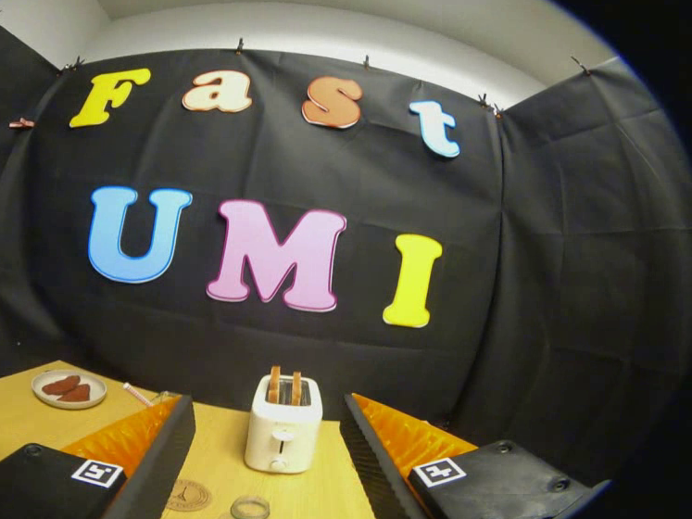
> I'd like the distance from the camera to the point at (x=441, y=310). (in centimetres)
Roughly 83.3 centimetres.
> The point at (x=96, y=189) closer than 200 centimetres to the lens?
Yep
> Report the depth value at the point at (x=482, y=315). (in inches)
Maybe 34.3 inches.
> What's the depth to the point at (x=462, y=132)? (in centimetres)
Somewhere near 94.8 centimetres.
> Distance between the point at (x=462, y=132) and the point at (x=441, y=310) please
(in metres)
That's roughly 0.700 metres.
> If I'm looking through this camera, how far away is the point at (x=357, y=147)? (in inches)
It's 33.0 inches away.
